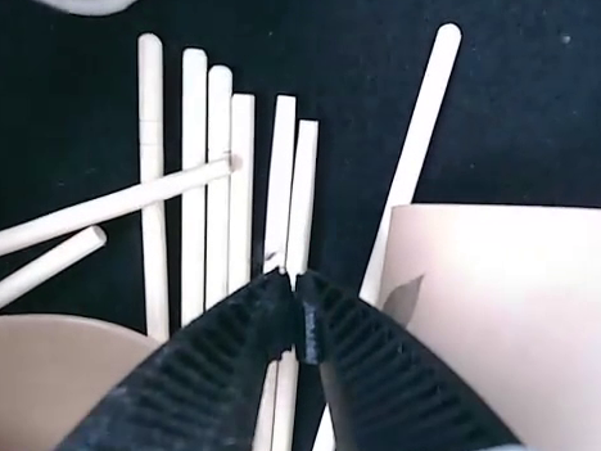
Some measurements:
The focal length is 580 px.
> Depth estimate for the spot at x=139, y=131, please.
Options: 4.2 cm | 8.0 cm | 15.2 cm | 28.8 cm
15.2 cm
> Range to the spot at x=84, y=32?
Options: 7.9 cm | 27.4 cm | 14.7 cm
14.7 cm
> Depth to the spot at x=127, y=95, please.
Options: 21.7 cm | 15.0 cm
15.0 cm
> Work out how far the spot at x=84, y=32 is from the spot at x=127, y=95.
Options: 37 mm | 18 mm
18 mm
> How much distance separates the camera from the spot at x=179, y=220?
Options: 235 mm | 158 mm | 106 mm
158 mm
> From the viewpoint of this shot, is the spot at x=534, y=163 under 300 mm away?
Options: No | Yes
Yes
